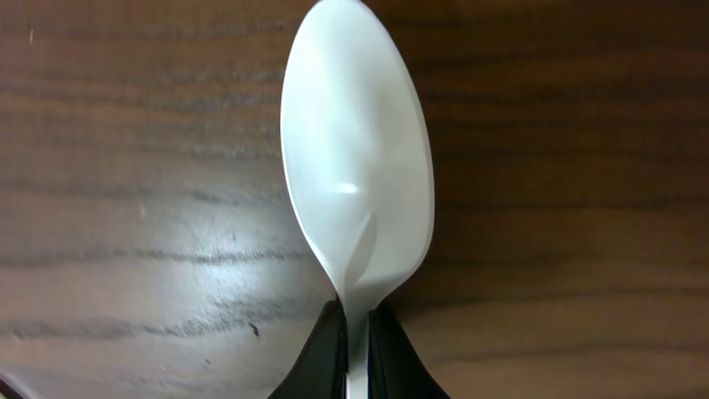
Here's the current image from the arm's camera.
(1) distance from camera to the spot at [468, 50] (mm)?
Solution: ~75 mm
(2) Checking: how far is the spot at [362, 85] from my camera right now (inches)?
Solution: ~2.9 in
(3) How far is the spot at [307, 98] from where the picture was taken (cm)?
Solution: ~7.7 cm
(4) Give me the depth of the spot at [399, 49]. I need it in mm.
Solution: ~76 mm
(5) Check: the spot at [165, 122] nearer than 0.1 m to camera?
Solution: yes
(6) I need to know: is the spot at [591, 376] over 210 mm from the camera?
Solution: no
